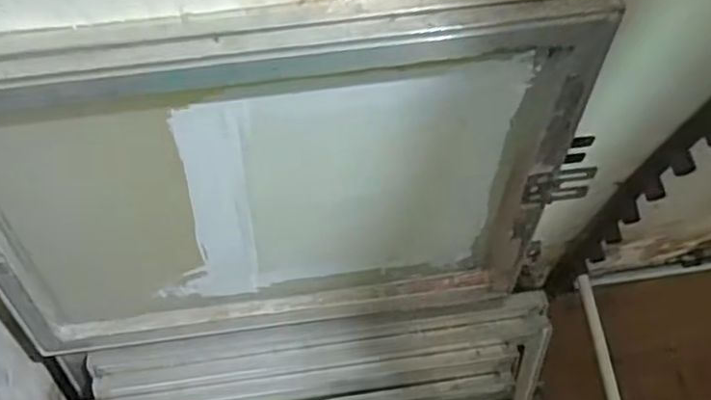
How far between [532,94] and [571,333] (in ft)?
2.842

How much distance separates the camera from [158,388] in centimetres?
93.7

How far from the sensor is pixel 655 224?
4.468ft

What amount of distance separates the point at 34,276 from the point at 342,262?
38.9 cm

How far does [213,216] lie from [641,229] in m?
0.951

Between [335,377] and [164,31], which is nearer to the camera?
[164,31]

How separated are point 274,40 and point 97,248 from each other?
0.366 m

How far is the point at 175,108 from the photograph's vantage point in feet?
2.124

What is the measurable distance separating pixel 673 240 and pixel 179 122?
109.8cm

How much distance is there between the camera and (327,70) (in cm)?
63.7

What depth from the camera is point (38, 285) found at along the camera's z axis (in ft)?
2.614

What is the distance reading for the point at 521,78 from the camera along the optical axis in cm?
70.6

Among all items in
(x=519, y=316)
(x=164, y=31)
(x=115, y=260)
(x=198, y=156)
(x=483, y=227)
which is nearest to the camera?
(x=164, y=31)

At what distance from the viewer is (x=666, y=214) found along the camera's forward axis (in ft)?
4.371

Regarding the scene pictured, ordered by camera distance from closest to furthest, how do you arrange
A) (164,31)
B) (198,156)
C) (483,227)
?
(164,31) < (198,156) < (483,227)

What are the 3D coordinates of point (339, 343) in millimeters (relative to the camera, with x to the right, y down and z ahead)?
(-25, 210, 965)

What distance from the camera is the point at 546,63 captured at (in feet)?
2.280

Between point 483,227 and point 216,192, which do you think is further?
point 483,227

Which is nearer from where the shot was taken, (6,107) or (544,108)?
(6,107)

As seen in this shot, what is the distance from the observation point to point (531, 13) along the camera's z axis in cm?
62.8

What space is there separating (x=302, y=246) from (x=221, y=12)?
338 millimetres

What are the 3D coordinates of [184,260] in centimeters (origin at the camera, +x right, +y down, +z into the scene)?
(-22.1, 7.8, 83.8)

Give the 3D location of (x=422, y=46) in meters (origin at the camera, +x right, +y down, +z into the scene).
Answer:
(0.058, -0.137, 0.628)
